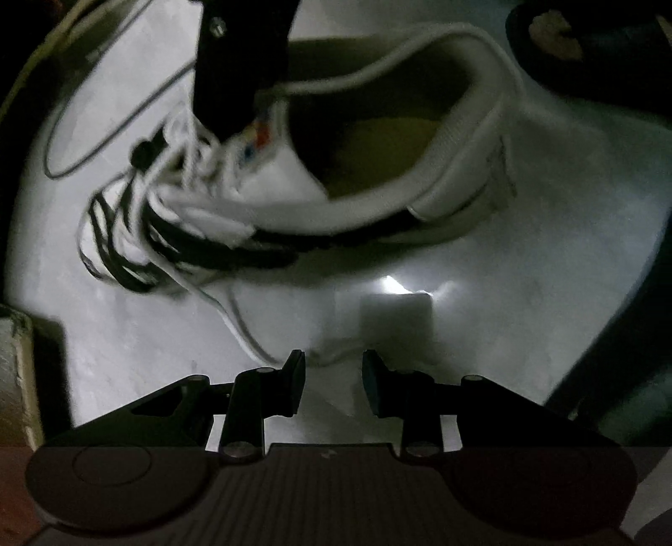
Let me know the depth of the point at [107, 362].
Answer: 23.8 centimeters
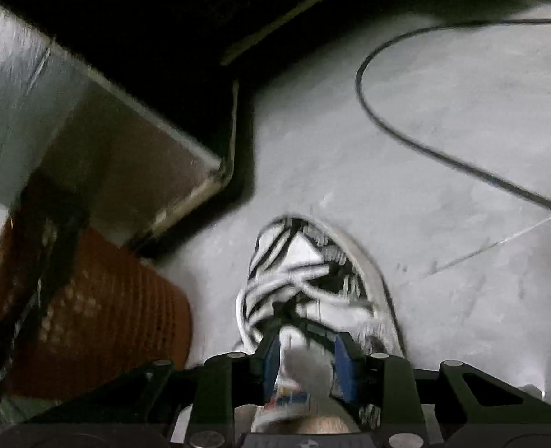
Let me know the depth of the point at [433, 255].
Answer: 25.9 centimeters
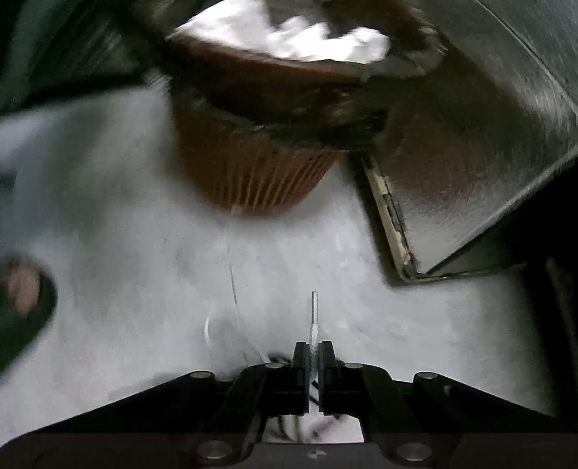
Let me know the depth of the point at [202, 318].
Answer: 36.4 centimeters
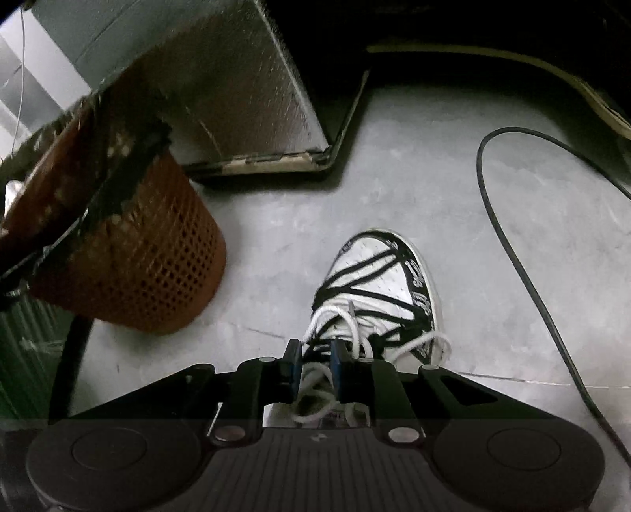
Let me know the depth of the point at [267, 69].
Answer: 22.3 centimeters
